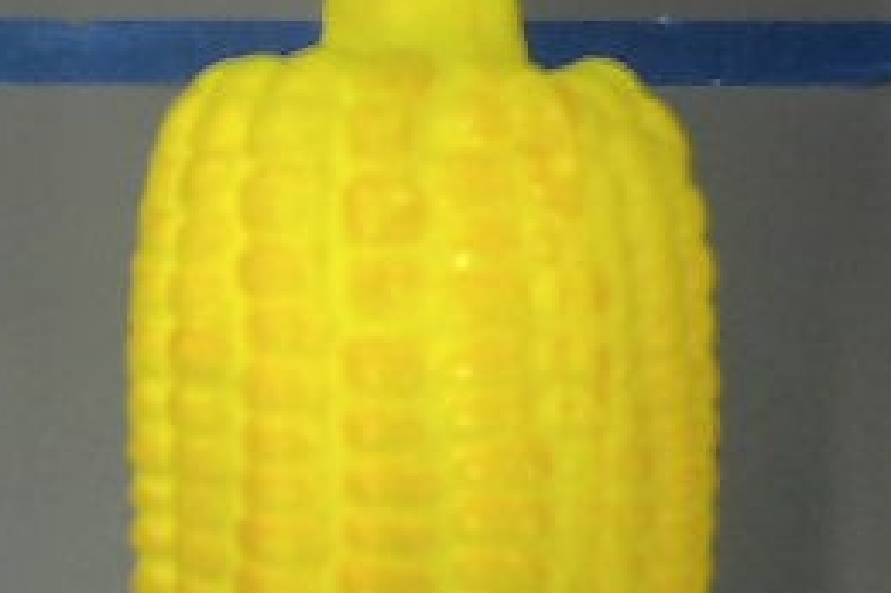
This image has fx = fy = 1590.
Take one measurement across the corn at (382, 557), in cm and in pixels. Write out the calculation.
Actual size ≈ 4.8 cm
Endpoints: (138, 557), (707, 557)
Apparent size = 707 − 138 = 569 px
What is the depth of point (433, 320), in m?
0.121
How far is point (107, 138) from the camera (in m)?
0.238
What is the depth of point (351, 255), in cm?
12.2
